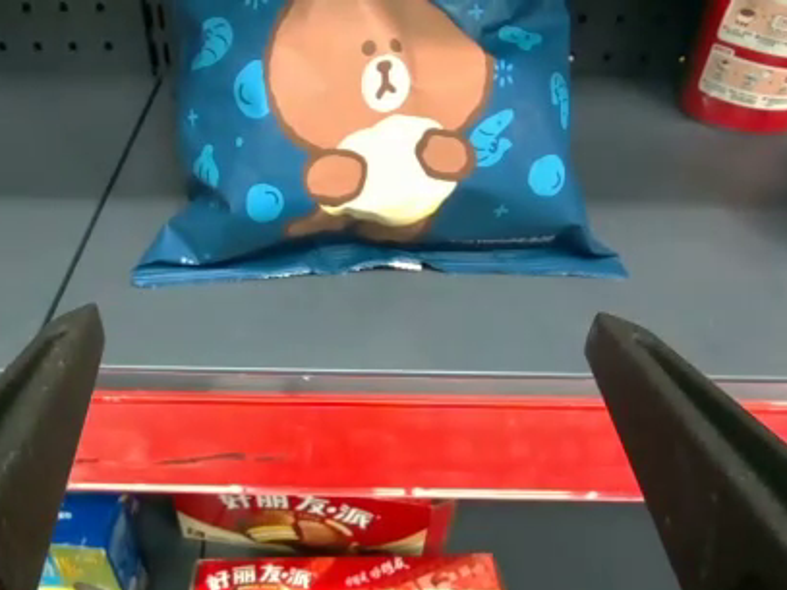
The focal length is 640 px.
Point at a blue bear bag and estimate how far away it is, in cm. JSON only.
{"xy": [374, 109], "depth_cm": 24.0}
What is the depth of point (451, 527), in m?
0.59
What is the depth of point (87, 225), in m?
0.31
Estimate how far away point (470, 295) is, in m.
0.27
